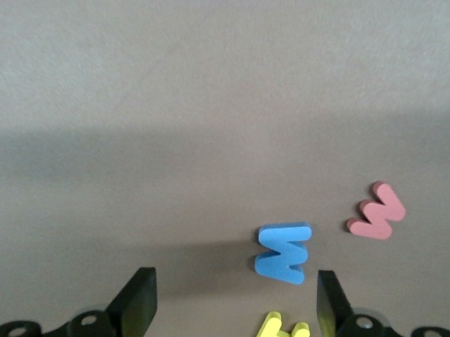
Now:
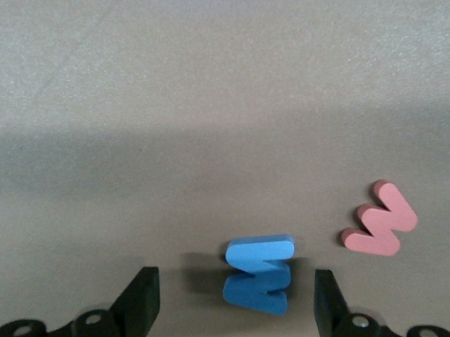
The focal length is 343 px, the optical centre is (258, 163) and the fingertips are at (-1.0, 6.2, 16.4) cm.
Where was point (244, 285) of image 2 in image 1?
[271, 260]
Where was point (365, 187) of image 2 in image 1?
[366, 187]
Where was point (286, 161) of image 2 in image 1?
[300, 163]
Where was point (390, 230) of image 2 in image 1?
[385, 219]
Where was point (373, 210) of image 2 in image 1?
[372, 204]
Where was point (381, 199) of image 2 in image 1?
[378, 196]
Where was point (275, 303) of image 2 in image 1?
[294, 274]
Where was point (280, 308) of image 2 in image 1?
[298, 278]
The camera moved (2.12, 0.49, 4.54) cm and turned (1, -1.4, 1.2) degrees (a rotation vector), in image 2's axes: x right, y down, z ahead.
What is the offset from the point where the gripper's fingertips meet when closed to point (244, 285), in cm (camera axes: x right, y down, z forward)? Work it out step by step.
In image 1: (271, 260)
Lens distortion: small
Without the rotation = (271, 260) rotated by (-1, 1.4, -1.2) degrees = (282, 266)
Disparity in x = 282 − 244 = 38 px
Pixels from centre = 282 − 258 = 24 px
Depth = (focal length × move right − pixels from centre × move ahead) / disparity = (343 × 2.12 − 24 × 4.54) / 38 = (727.16 − 108.96) / 38 = 618.2 / 38 = 16.3 cm
Right of the camera = (x − centre x) × depth / focal length = (244 − 258) × 16.3 / 343 = -0.7 cm
Down from the camera = (y − centre y) × depth / focal length = (285 − 163) × 16.3 / 343 = 5.8 cm
Offset = (right, down, depth) − fingertips = (-0.7, 5.8, 16.3) − (-1.0, 6.2, 16.4) = (0.3, -0.4, -0.1) cm
Between the fingers? yes
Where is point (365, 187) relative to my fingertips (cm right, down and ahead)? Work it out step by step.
In image 1: (366, 187)
Lens distortion: small, but there's too little parallax to triangulate reliably
Estimated depth ≈ 16.1 cm
Right of the camera = (x − centre x) × depth / focal length = (365 − 258) × 16.1 / 343 = 5.0 cm
Down from the camera = (y − centre y) × depth / focal length = (187 − 163) × 16.1 / 343 = 1.1 cm
Offset = (right, down, depth) − fingertips = (5.0, 1.1, 16.1) − (-1.0, 6.2, 16.4) = (6.0, -5.1, -0.3) cm
Between the fingers? no
